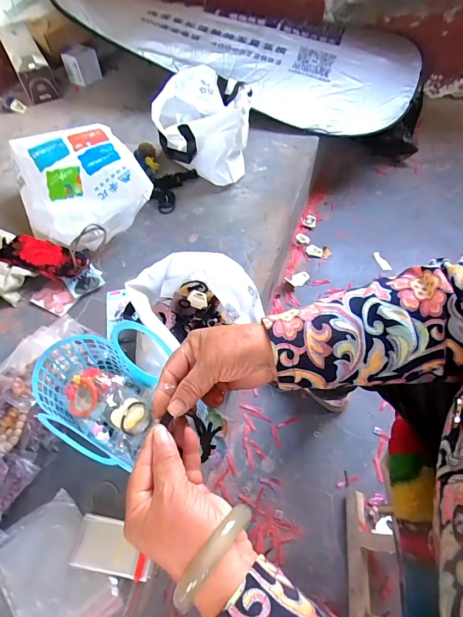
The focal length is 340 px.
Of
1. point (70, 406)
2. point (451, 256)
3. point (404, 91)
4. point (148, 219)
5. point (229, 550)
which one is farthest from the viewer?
point (404, 91)

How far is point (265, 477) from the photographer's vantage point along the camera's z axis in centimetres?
73.9

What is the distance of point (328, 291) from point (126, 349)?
60.7 centimetres

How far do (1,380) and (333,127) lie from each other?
1.194 metres

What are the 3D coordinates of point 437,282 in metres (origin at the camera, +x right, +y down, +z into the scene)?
(0.194, -0.024, 0.324)

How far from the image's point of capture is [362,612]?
0.597 m

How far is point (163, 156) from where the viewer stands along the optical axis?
1049 millimetres

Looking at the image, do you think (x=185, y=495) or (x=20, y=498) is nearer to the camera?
(x=185, y=495)

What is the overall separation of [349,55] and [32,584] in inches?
69.24

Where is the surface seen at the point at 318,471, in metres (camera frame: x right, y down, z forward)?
(0.189, 0.355, 0.747)

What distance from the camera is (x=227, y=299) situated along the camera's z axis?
0.668 m

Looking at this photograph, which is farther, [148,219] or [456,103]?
[456,103]

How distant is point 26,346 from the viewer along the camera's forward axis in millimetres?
673

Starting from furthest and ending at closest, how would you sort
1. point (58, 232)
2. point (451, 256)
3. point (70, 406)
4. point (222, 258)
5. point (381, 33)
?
1. point (381, 33)
2. point (451, 256)
3. point (58, 232)
4. point (222, 258)
5. point (70, 406)

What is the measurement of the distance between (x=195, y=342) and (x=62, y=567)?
0.442m

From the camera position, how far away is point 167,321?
26.55 inches

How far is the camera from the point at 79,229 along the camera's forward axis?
82.5cm

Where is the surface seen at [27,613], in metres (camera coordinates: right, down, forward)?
(-0.278, 0.415, 0.469)

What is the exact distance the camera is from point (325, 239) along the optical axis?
1.129 metres

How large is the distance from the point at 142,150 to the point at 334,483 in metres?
1.052

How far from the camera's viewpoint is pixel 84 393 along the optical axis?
54.8cm

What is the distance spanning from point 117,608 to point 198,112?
1184 millimetres

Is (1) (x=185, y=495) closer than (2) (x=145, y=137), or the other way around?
(1) (x=185, y=495)
